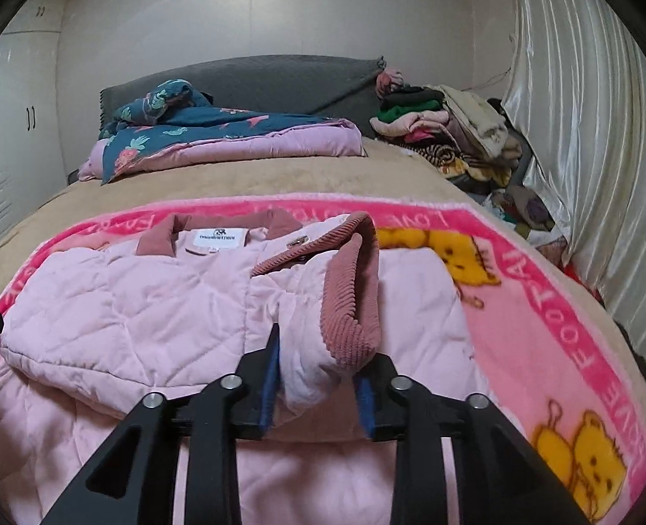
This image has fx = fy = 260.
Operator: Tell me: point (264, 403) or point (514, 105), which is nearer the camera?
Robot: point (264, 403)
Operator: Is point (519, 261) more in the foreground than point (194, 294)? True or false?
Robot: False
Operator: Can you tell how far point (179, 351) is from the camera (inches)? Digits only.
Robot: 4.8
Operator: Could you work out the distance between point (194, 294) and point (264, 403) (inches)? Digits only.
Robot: 4.6
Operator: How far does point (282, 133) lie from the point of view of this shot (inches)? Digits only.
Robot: 39.1
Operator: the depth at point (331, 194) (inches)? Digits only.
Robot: 22.3
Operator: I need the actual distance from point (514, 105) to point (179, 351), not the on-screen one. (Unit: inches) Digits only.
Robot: 79.2
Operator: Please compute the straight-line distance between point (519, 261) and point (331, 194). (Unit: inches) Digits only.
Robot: 16.0
